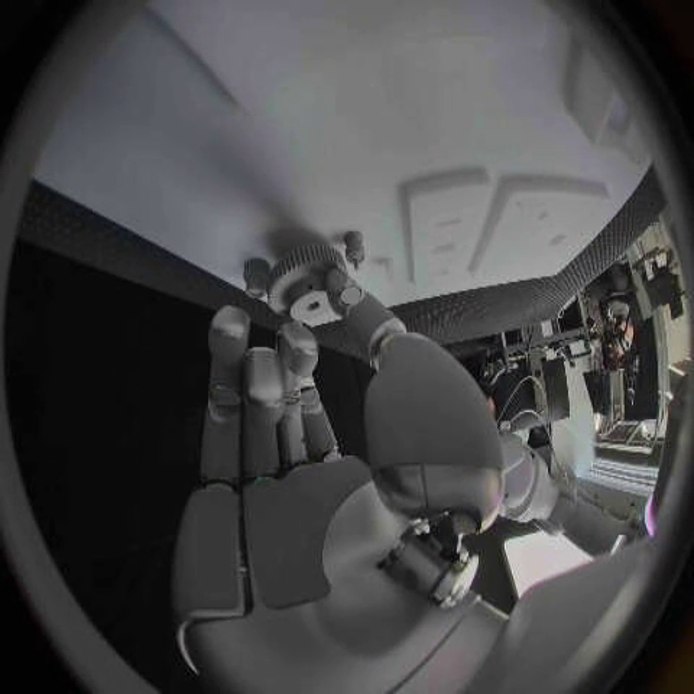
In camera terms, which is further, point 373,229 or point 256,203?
point 373,229

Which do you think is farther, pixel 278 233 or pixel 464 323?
pixel 464 323

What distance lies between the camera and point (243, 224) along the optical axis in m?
0.106

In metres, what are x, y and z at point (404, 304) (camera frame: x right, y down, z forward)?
(0.091, -0.049, 0.272)

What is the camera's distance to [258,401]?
82 millimetres

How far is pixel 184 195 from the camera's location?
0.241 feet

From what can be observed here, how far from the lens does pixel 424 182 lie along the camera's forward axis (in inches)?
3.40

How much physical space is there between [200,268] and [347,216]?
0.126m

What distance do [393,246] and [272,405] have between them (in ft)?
0.414

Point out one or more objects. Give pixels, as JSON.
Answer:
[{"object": "small grey toothed wheel", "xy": [305, 282]}]

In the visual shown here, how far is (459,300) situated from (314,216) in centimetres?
25.3

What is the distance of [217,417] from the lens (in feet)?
0.269

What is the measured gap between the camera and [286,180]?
0.084 m

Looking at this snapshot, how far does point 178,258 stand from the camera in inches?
4.59

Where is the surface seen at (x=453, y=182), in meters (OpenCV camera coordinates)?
(0.062, -0.073, 0.084)

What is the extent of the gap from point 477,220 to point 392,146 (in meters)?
0.084

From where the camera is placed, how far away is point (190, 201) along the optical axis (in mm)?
78

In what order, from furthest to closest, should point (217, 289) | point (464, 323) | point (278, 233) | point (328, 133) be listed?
point (464, 323), point (217, 289), point (278, 233), point (328, 133)
